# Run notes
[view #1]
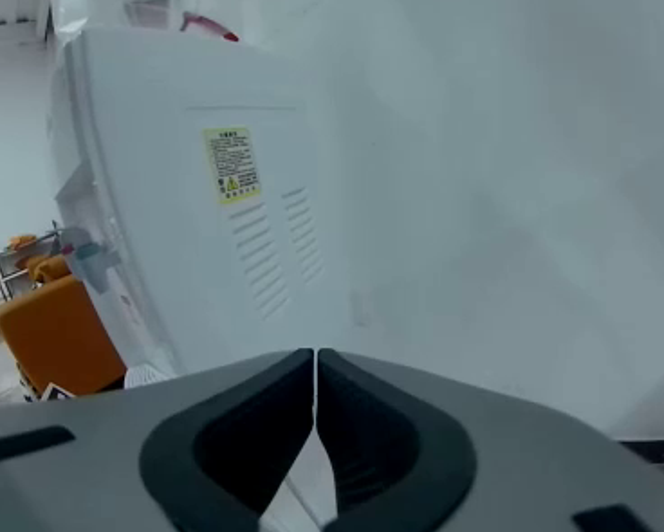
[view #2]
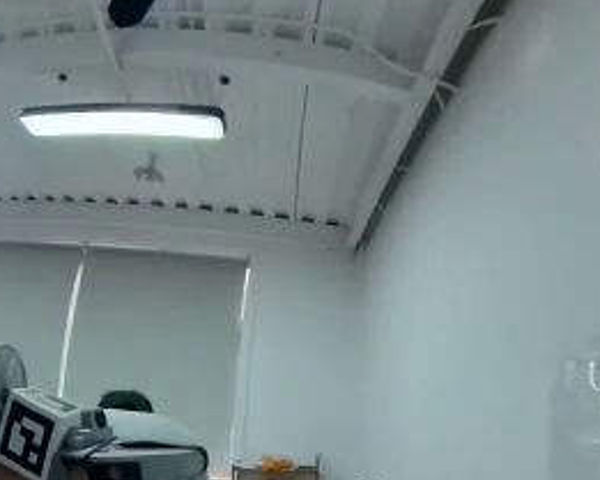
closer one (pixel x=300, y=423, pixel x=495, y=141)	Pixel x=495, y=141.
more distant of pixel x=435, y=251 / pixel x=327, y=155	Pixel x=327, y=155.
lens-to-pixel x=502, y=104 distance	41.8 in.
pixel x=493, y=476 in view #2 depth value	27.0 in.
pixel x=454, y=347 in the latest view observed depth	43.4 in.
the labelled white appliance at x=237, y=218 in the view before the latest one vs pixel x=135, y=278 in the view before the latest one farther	The labelled white appliance at x=237, y=218 in the view before the latest one.
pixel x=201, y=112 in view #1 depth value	7.2 in.
